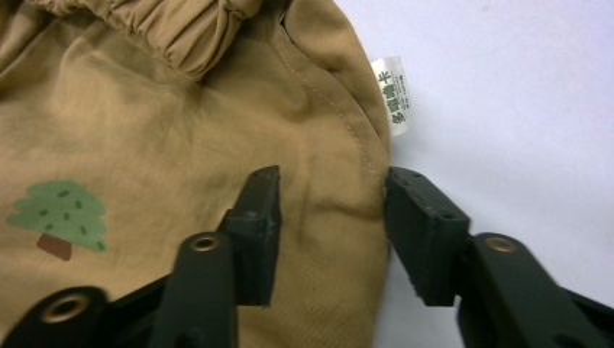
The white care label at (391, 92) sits 113mm from the camera.
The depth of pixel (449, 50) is 146mm.
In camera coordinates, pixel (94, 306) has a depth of 54mm.
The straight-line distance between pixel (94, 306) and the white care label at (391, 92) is 104mm.
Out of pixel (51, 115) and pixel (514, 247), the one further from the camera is pixel (51, 115).
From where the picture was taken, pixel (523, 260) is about 62mm away.
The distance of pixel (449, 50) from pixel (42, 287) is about 185mm.
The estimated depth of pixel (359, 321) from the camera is 91mm.
